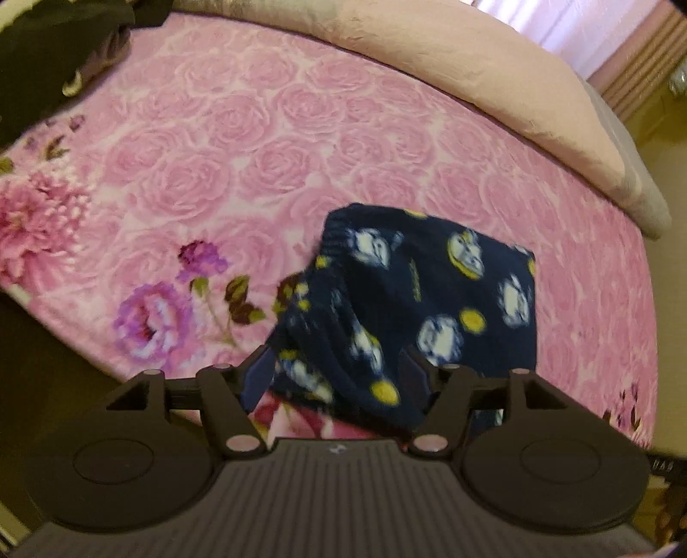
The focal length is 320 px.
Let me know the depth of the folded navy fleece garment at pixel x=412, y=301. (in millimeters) 318 mm.
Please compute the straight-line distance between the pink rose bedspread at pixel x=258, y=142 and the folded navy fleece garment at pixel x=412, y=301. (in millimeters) 325 mm.
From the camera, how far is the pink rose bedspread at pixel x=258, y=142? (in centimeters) 44.5 cm.
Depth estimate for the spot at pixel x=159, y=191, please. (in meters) 0.373 m.
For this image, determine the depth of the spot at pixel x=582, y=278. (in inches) 20.4 in.
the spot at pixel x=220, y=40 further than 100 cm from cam No.
